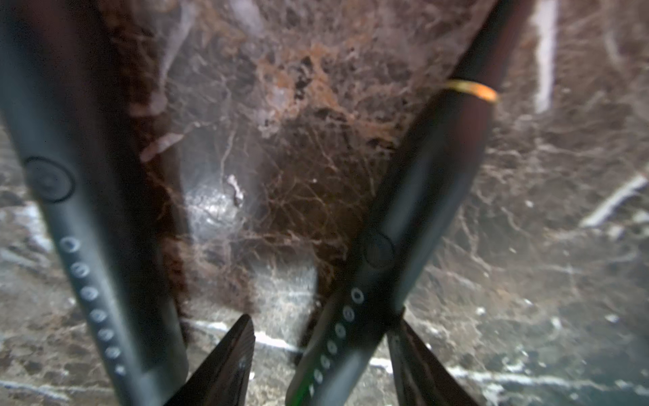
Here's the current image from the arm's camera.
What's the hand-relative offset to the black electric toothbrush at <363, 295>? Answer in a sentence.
Measured from the fingertips in the gripper frame, the black electric toothbrush at <363, 295> lies 1.5 cm right, 2.7 cm up and 0.9 cm back.
